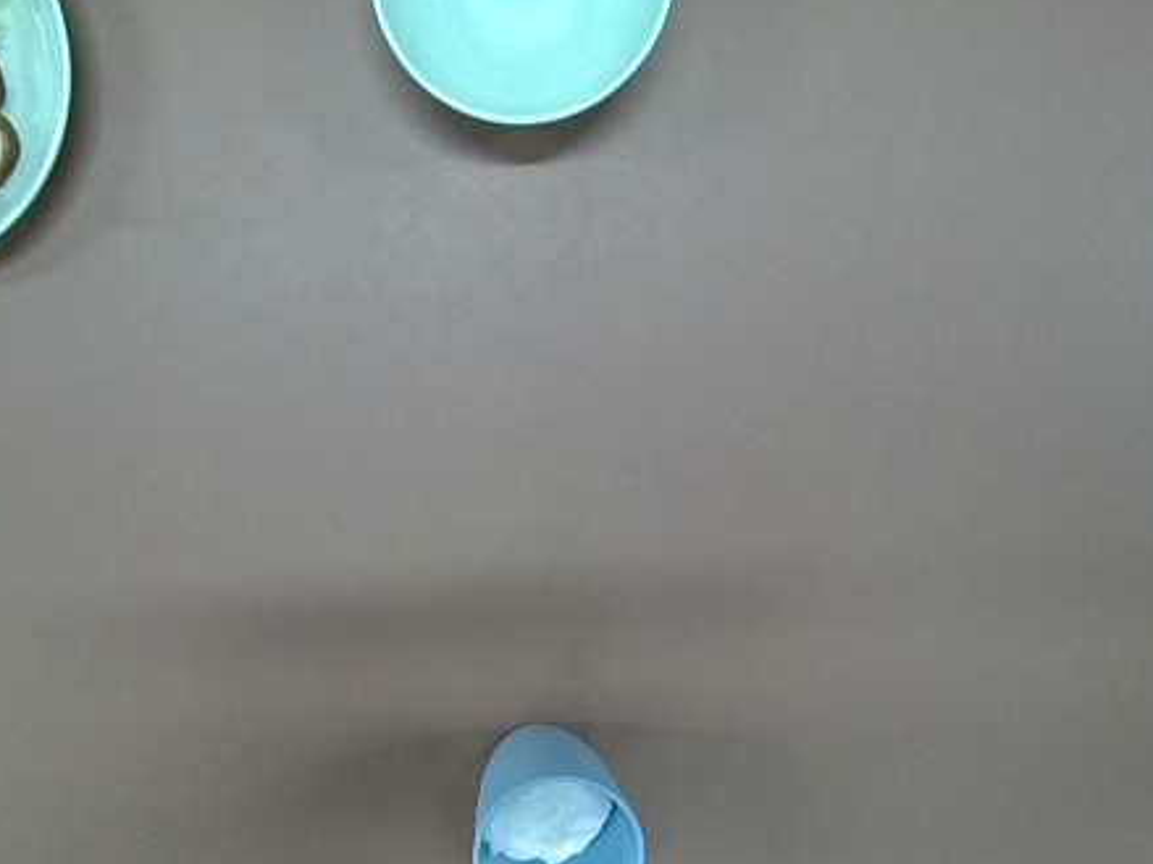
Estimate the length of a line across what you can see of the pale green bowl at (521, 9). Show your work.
Physical size ≈ 13.2 cm
Opposite edges: (379, 13), (665, 13)
Size in pixels = 665 − 379 = 286 px
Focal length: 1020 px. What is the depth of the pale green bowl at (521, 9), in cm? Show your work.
Distance from the camera = focal length × physical size ÷ size in pixels = 1020 × 13.2 ÷ 286 = 47.1 cm
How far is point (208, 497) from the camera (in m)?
0.54
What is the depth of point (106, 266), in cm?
51.8
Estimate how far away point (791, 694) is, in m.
0.56
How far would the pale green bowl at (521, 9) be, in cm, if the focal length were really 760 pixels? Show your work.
Distance from the camera = focal length × physical size ÷ size in pixels = 760 × 13.2 ÷ 286 = 35.1 cm
